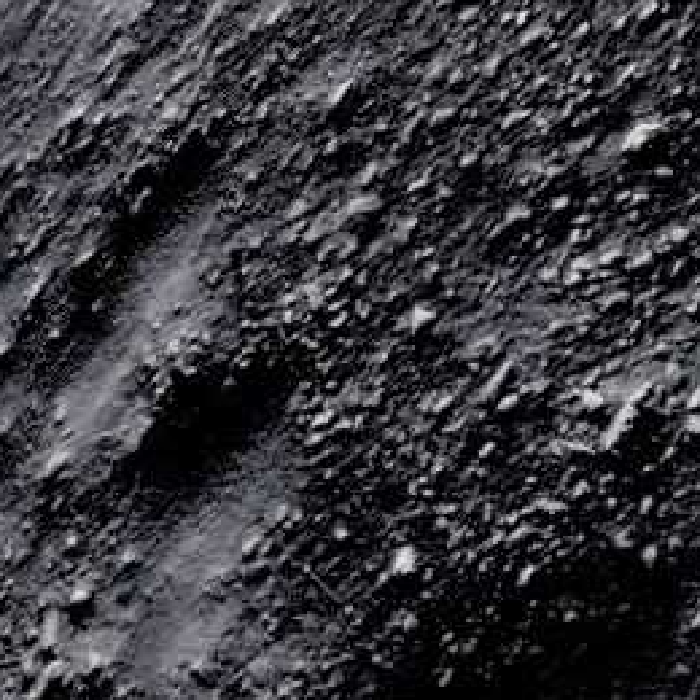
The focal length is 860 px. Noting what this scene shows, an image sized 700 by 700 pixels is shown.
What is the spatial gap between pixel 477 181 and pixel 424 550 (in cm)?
81

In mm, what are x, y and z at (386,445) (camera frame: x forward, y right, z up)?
(1904, 85, -190)

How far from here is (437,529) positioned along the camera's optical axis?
1734 mm

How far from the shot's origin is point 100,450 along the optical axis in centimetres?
278

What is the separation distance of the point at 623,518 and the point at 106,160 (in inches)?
113

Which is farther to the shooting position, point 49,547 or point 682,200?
point 49,547

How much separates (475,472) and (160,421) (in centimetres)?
118

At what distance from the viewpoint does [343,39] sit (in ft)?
8.50

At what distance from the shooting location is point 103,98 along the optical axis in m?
4.01

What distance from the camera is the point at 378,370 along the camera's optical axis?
6.55ft

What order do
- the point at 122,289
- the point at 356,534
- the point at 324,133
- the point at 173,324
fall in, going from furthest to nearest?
the point at 122,289 → the point at 173,324 → the point at 324,133 → the point at 356,534

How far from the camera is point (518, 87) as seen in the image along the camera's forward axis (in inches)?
76.7

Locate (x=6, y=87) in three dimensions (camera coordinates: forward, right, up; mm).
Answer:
(5440, -2163, 1693)

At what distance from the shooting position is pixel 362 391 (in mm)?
2012

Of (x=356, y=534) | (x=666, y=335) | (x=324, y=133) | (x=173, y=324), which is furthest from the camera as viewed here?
(x=173, y=324)

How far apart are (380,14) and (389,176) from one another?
2.06 ft

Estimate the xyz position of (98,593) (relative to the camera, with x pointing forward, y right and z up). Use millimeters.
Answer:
(2522, -666, -629)

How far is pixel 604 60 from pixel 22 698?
2.28m

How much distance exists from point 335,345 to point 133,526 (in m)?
0.82

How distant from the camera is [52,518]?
2853 millimetres

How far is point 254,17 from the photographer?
3.14m

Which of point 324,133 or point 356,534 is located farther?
point 324,133

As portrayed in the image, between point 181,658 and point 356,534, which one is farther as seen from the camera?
point 181,658
